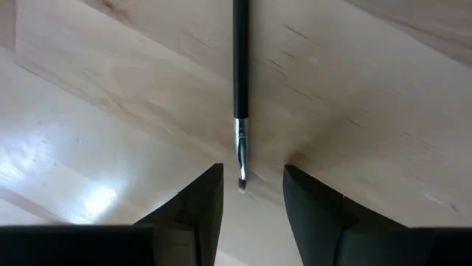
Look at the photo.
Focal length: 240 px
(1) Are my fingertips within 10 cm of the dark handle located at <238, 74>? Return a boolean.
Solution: True
